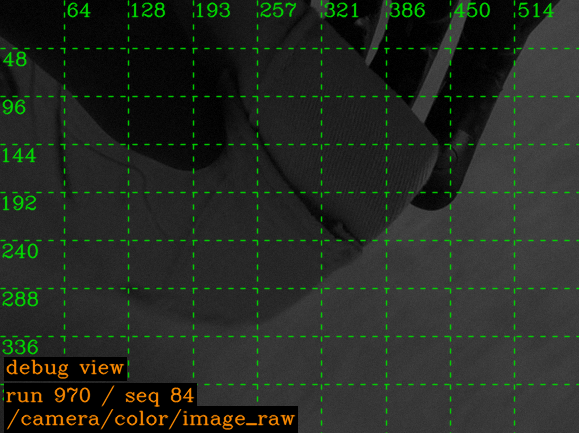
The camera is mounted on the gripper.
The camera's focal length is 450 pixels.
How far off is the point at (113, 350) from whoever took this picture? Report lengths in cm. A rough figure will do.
about 52 cm
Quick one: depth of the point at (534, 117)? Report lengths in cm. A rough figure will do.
about 66 cm
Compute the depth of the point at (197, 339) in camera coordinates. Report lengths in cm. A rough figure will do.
about 54 cm
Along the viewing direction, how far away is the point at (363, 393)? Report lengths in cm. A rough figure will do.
about 59 cm
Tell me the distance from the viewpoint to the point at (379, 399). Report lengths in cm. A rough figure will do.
about 59 cm
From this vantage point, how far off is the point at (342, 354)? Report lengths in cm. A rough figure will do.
about 58 cm
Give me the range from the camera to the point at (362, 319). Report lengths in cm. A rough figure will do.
about 59 cm
